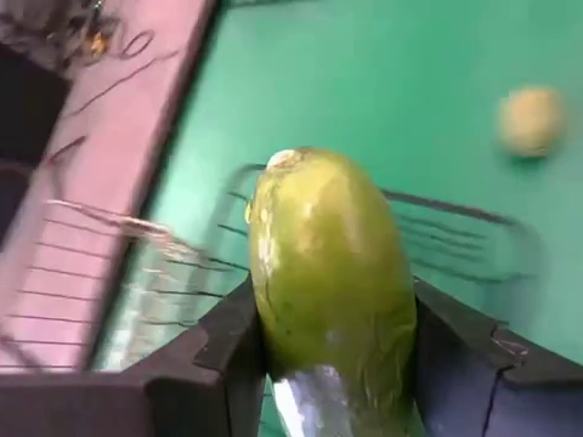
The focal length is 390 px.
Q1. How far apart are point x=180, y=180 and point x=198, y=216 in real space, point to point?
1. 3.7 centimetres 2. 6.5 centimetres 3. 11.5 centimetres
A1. 2.

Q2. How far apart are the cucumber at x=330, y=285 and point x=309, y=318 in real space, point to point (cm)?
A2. 0.8 centimetres

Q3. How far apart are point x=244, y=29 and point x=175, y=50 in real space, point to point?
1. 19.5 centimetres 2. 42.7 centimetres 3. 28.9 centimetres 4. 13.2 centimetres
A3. 4.

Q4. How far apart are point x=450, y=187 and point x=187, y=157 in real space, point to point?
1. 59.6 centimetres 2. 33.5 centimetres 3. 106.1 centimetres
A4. 2.

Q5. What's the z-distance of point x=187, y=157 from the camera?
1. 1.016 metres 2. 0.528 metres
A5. 2.

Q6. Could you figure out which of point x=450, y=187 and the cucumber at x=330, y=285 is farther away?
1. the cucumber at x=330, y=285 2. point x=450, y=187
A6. 2.

